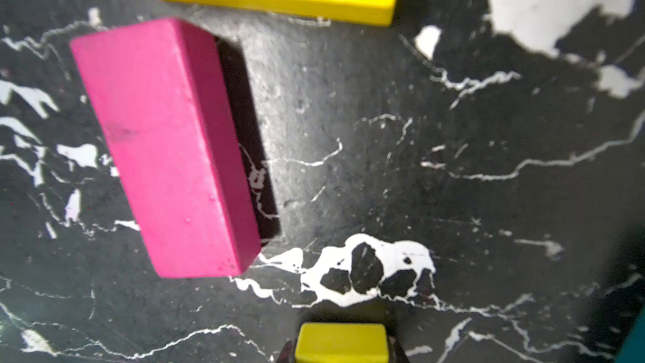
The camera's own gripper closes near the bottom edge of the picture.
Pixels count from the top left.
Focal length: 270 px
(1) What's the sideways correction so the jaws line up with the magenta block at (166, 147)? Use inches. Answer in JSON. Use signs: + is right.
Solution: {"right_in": -1.7}
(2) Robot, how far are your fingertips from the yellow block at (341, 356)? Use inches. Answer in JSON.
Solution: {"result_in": 0.7}
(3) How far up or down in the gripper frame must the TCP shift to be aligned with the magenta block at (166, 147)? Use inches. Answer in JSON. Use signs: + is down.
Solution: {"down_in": -2.8}
